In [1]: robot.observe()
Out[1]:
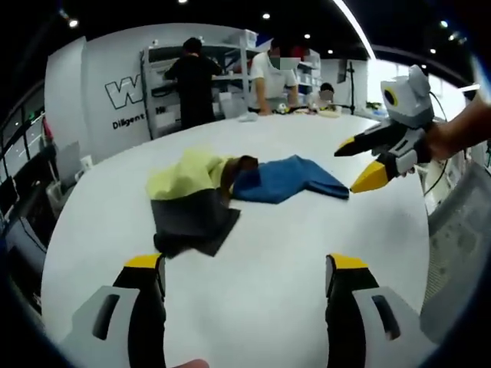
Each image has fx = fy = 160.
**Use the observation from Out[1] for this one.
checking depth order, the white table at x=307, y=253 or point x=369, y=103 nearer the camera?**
the white table at x=307, y=253

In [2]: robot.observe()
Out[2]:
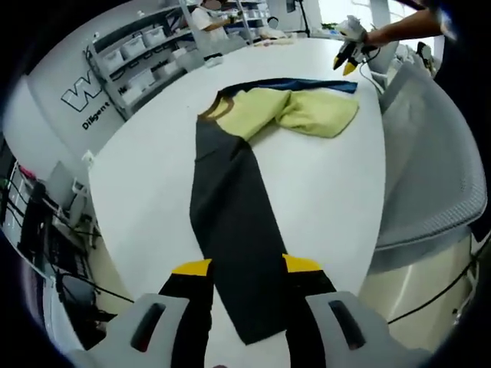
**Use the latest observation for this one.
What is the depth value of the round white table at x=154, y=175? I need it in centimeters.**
33.0 centimetres

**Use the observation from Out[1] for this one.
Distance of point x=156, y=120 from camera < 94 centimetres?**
no

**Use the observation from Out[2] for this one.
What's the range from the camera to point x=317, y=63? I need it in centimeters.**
54.2 centimetres

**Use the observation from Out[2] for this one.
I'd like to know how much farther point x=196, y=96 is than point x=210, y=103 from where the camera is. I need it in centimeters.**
7.8 centimetres

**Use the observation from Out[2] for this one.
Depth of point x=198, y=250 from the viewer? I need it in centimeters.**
20.9 centimetres

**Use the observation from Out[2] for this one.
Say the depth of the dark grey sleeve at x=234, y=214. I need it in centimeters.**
22.7 centimetres

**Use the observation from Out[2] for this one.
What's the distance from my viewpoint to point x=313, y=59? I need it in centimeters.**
58.8 centimetres

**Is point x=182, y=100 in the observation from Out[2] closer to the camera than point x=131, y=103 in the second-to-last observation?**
yes

